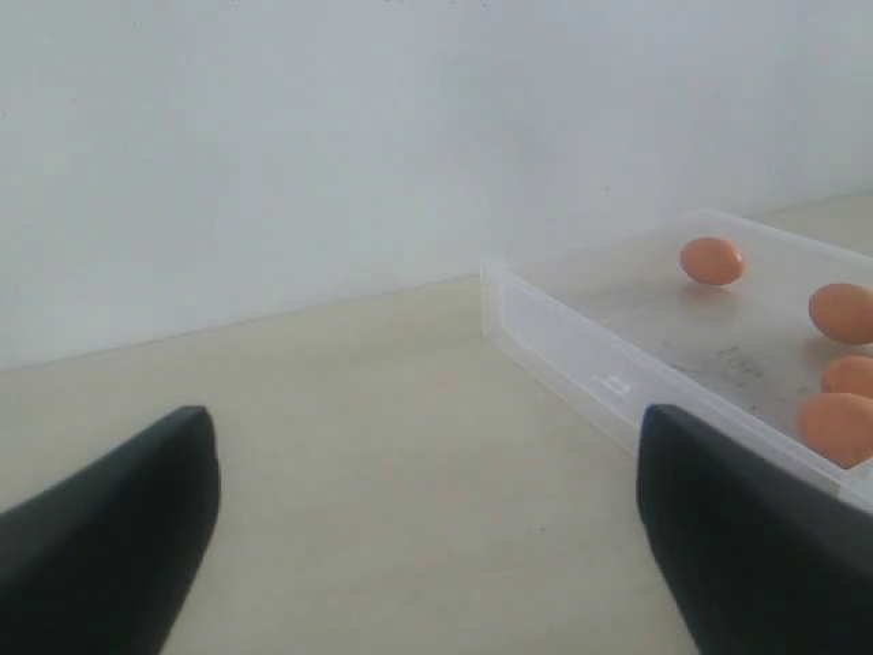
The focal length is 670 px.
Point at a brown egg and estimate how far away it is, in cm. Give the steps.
Position in the image: (711, 259)
Edge pixels: (712, 236), (712, 284)
Size in pixels = 284 - 236 = 48 px
Physical size ~ 4.2 cm
Distance from the camera = focal length * physical size / size in pixels = 670 * 4.2 / 48 = 58.6 cm
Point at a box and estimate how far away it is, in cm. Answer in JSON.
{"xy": [565, 328], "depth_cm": 46.9}
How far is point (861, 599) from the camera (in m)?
0.06
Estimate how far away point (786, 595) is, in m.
0.07
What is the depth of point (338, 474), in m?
0.45
